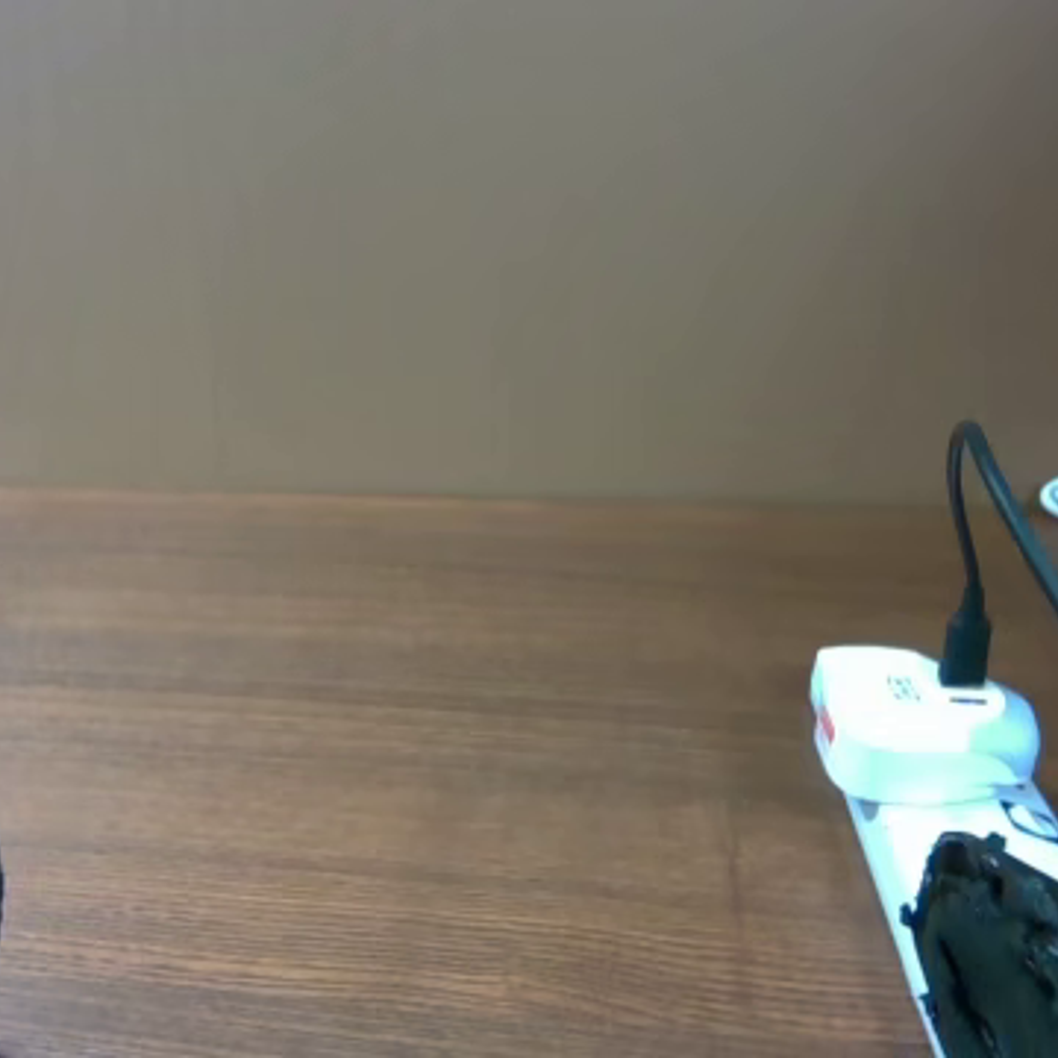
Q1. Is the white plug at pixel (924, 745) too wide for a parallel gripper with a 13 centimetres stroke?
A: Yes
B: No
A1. B: No

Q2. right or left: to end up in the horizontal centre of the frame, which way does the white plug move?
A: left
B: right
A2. A: left

